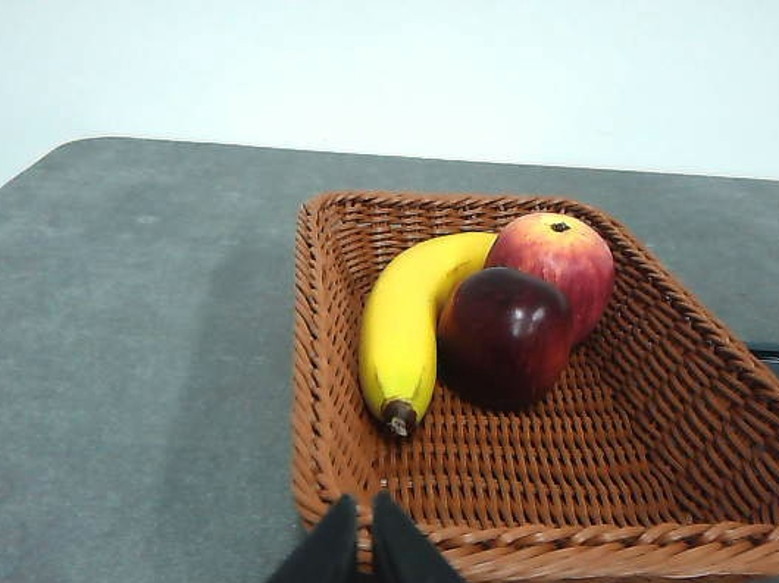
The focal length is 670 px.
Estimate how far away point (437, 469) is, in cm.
28.8
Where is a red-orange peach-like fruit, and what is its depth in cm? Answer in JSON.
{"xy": [557, 260], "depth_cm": 33.6}
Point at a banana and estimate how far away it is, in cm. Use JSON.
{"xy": [404, 326], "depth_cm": 31.1}
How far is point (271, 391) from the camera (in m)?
0.34
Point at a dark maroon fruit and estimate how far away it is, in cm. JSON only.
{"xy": [503, 335], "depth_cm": 30.0}
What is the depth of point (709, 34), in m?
0.64
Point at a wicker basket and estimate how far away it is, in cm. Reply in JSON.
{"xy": [529, 560], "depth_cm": 18.9}
